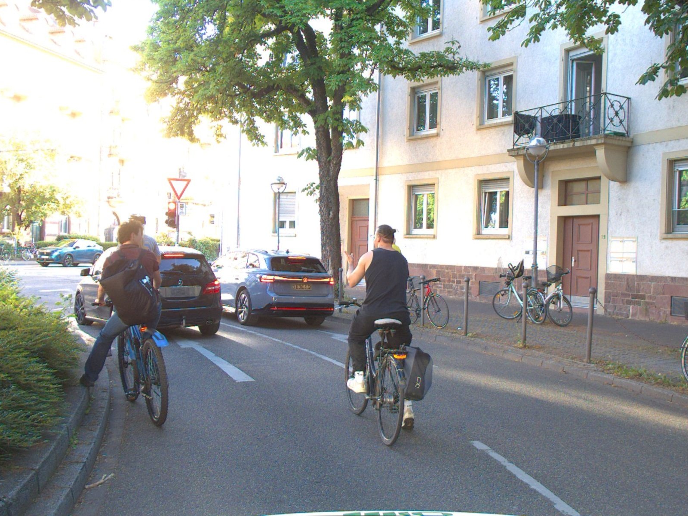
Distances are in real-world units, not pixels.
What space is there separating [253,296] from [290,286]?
784 millimetres

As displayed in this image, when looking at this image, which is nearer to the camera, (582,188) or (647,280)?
(647,280)

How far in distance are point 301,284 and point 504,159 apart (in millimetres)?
8235

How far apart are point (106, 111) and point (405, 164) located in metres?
47.3

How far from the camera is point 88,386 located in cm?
654

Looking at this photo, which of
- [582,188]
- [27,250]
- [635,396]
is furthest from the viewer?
[27,250]

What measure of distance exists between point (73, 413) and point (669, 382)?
6661 millimetres

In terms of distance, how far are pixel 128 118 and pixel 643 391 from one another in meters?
62.0

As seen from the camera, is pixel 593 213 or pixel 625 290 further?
pixel 593 213

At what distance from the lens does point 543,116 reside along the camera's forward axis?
1816 centimetres

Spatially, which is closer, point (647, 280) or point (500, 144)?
point (647, 280)

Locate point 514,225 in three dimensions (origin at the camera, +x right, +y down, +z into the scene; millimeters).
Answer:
(4702, -865, 19082)

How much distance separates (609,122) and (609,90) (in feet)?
2.37

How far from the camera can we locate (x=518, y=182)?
19.0m

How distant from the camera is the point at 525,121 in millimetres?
17845

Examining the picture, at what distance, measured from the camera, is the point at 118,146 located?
6310 centimetres

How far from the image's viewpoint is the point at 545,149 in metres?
14.7

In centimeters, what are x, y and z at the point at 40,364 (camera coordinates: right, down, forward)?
(-245, 82, 567)

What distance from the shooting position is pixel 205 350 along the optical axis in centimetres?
1061

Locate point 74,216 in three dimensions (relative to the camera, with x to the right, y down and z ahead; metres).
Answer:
(-19.24, -2.81, 50.03)

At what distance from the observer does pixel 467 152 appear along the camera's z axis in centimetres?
2057

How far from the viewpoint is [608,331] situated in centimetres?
1307

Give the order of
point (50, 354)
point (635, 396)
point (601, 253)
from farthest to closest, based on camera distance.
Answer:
point (601, 253)
point (635, 396)
point (50, 354)
